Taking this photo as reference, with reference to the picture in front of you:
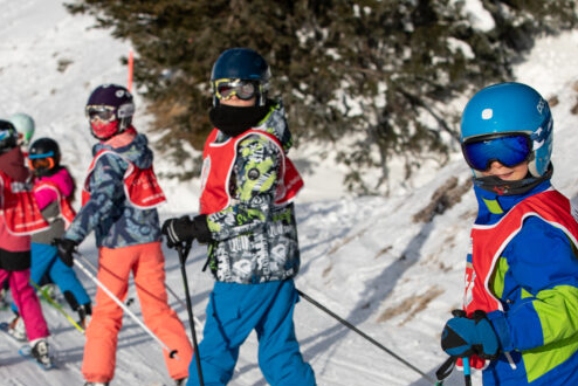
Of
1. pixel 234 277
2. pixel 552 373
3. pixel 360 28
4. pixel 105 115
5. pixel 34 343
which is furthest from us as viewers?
pixel 360 28

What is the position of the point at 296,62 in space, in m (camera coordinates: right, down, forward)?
(0.10, -1.83, 12.85)

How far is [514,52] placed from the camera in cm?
1454

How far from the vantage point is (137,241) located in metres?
5.71

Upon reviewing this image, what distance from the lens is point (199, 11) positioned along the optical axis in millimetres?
13158

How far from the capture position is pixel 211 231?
4538 millimetres

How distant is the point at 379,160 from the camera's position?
14.4m

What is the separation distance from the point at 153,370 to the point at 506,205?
4.53 m

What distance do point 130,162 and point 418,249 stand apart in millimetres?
3889

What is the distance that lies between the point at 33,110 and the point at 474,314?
19927 mm

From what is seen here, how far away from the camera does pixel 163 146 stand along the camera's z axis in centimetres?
1479

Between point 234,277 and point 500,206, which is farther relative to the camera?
point 234,277

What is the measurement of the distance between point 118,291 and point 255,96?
1.98 m

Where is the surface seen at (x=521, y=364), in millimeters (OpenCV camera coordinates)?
(753, 556, 2914)

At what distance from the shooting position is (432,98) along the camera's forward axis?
14316 mm

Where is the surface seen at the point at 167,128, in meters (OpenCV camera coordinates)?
(-2.21, -1.18, 16.42)

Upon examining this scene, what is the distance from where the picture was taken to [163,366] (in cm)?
700

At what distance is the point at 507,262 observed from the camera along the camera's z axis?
2.91 metres

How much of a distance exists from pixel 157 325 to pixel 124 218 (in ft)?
2.48

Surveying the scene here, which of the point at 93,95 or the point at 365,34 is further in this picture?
the point at 365,34

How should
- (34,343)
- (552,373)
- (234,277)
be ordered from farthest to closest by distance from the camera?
(34,343) > (234,277) > (552,373)

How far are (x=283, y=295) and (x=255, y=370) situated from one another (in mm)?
2409

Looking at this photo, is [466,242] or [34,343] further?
[466,242]
